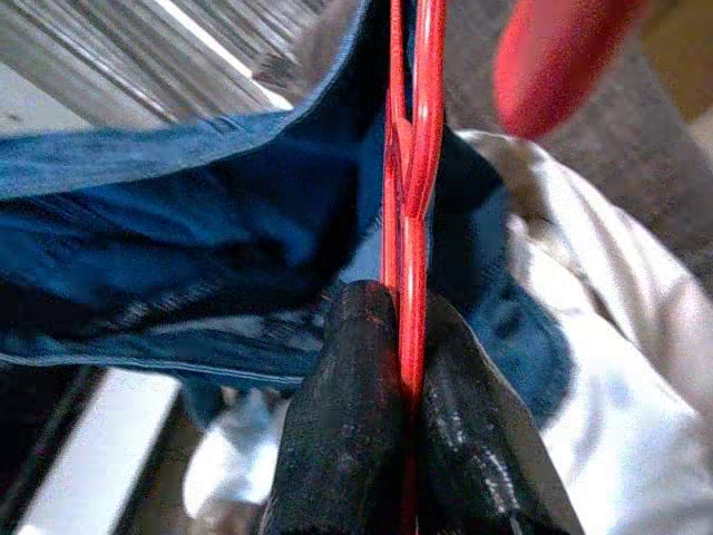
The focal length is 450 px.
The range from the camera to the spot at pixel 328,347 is 0.069 m.
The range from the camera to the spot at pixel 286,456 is 0.059 m.
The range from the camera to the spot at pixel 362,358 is 0.064 m.
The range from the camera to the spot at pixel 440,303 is 0.080 m.
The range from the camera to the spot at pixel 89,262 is 0.222 m.
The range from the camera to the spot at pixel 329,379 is 0.063 m.
